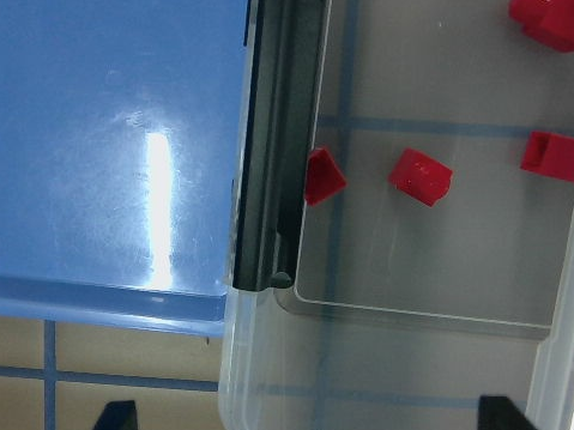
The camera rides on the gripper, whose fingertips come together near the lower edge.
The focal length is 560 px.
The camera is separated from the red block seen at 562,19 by 0.391 m.
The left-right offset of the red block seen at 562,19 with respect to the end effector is 0.198 m right.
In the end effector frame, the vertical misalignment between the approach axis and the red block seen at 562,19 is 0.165 m up.
